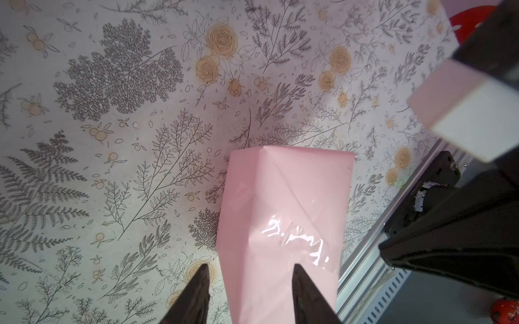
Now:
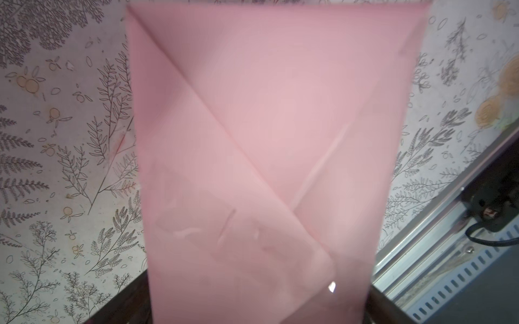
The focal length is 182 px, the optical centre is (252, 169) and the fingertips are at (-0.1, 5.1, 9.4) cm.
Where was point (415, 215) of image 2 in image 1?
[359, 242]
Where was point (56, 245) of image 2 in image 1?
[78, 269]
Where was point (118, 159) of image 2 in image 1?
[156, 195]
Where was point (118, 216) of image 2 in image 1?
[145, 242]
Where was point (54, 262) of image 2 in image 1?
[71, 287]
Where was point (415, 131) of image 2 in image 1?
[355, 185]
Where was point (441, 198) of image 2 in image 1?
[373, 230]
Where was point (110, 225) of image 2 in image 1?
[135, 250]
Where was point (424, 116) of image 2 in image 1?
[359, 176]
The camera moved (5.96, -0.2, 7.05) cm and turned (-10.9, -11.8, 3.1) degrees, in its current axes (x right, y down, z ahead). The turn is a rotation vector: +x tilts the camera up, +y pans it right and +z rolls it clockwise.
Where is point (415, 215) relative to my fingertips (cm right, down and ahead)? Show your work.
Match in image 1: (359, 242)
Lens distortion: small, but non-square pixels can throw off triangulation
Depth by eye ≈ 22.0 cm
Right of the camera ≈ 19.8 cm
Down from the camera ≈ 5.1 cm
Offset = (right, down, depth) - fingertips = (19.8, 5.1, 22.0) - (-0.1, 5.1, 9.4) = (19.9, 0.0, 12.6) cm
Would closing now pinch that exact spot? no
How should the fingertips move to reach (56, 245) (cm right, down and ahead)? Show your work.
Match in image 1: (78, 269)
Lens distortion: small
With the camera's turn undone = (78, 269) rotated by (10.9, 11.8, -3.1) degrees = (151, 224)
Parallax in x = 151 - 56 = 95 px
Pixels from centre = 151 - 252 = -101 px
Depth = (focal length · move right - pixels from centre · move ahead) / parallax = (182 · 5.96 - (-101) · 7.05) / 95 = (1084.72 - (-712.05)) / 95 = 1796.77 / 95 = 18.9 cm
Right of the camera ≈ -20.5 cm
Down from the camera ≈ 7.2 cm
Offset = (right, down, depth) - fingertips = (-20.5, 7.2, 18.9) - (-0.1, 5.1, 9.4) = (-20.4, 2.1, 9.5) cm
Would closing now pinch that exact spot? no
